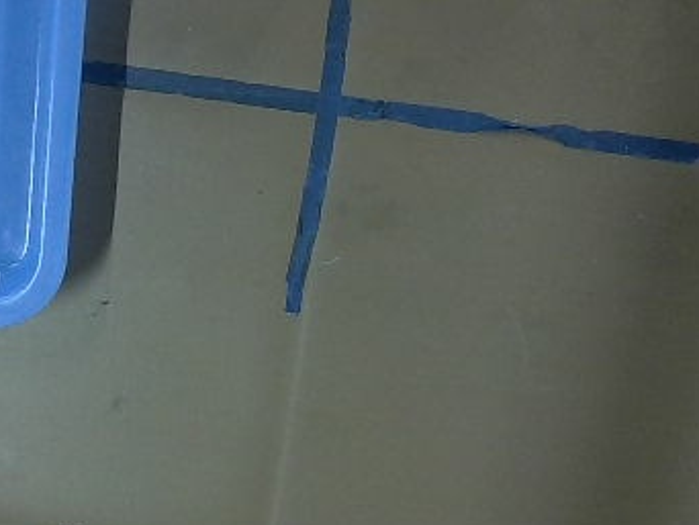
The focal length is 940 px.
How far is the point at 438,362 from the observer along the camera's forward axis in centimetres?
47.4

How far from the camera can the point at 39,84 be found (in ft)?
1.398

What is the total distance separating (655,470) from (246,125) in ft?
0.887

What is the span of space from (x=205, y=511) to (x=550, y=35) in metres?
0.289

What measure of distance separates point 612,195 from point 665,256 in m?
0.041

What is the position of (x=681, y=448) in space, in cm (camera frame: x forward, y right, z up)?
(49.2, 16.7, -9.4)

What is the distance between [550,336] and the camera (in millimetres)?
475

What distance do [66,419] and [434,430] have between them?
18.6 cm

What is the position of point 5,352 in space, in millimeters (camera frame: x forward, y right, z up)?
(458, -172, -45)

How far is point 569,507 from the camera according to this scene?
1.626ft

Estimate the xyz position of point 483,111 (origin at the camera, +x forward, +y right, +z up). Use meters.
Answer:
(0.449, 0.062, 0.070)

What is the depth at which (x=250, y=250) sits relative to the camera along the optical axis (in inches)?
17.93

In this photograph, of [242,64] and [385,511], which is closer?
[242,64]

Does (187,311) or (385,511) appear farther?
(385,511)

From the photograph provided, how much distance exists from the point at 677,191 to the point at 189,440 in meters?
0.267

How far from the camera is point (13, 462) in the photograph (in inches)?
18.52

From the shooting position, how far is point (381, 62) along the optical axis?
1.446 feet

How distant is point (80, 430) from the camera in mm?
469

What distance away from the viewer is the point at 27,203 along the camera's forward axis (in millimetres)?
441

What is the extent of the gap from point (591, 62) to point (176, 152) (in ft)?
0.643

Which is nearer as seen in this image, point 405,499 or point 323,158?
point 323,158
